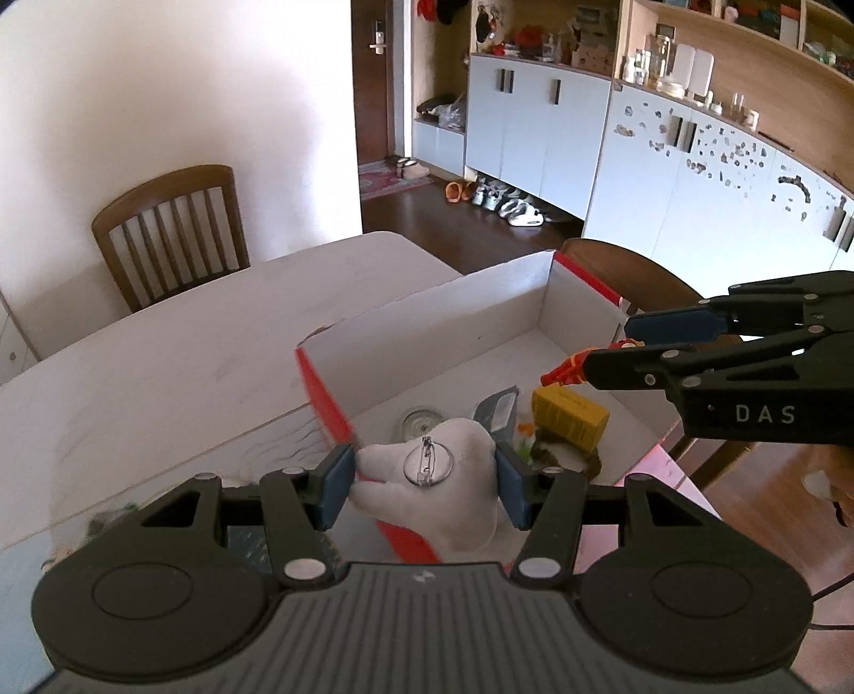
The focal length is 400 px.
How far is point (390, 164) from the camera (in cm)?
292.8
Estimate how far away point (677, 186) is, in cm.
141.8
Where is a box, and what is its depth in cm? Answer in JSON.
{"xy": [449, 345], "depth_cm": 40.2}
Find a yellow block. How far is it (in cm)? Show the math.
Position in the image: (559, 408)
Opposite edges: (556, 434), (577, 394)
Size in pixels = sqrt((577 - 556)^2 + (434 - 394)^2) = 45 px
Actual size: about 4.2 cm
Distance from the camera = focal length * actual size / size in pixels = 400 * 4.2 / 45 = 37.3 cm
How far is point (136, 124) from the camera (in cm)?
74.5
